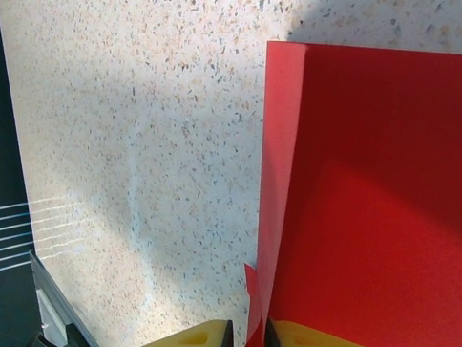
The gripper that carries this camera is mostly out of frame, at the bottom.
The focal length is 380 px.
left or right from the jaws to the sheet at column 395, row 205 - right
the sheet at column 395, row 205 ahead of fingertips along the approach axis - 2.7 cm
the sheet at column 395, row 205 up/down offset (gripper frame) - 2.3 cm up
